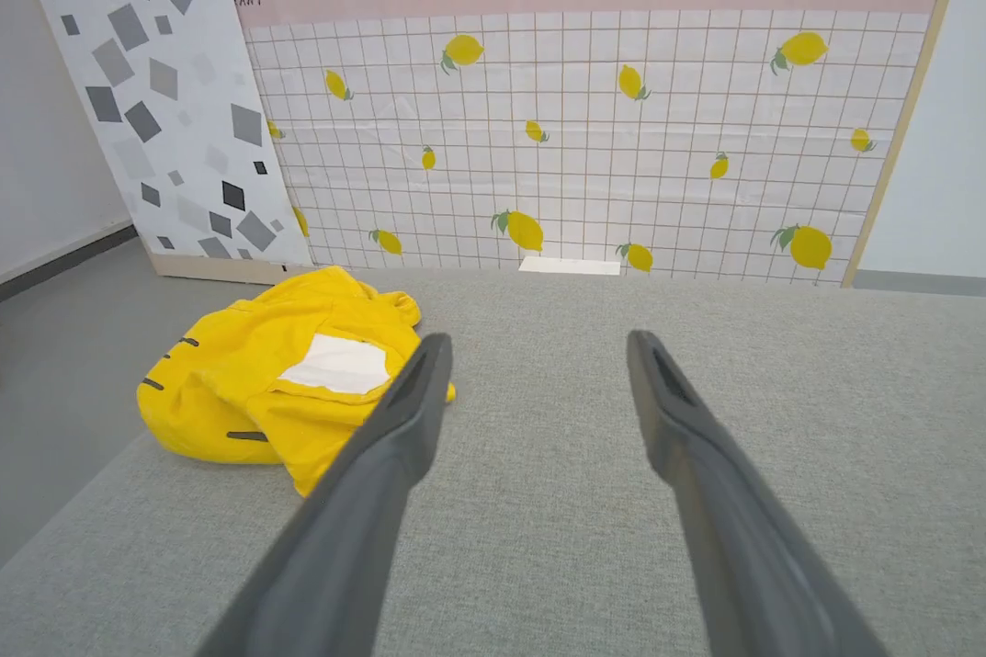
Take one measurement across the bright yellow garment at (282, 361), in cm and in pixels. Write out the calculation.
True size ≈ 16.4 cm
Opposite edges: (207, 460), (348, 275)
Apparent size = √((348 - 207)² + (460 - 275)²) = 233 px
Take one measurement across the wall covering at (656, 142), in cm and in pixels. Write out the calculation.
True size ≈ 124.1 cm
Opposite edges: (275, 142), (891, 142)
Apparent size = 891 - 275 = 616 px
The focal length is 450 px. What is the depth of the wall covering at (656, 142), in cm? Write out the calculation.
Distance from the camera = focal length · true size / apparent size = 450 · 124.1 / 616 = 90.7 cm
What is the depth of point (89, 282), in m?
1.33
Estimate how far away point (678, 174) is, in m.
0.88
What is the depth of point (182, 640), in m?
0.20
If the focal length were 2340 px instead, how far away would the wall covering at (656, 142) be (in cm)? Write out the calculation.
Distance from the camera = focal length · true size / apparent size = 2340 · 124.1 / 616 = 471.4 cm
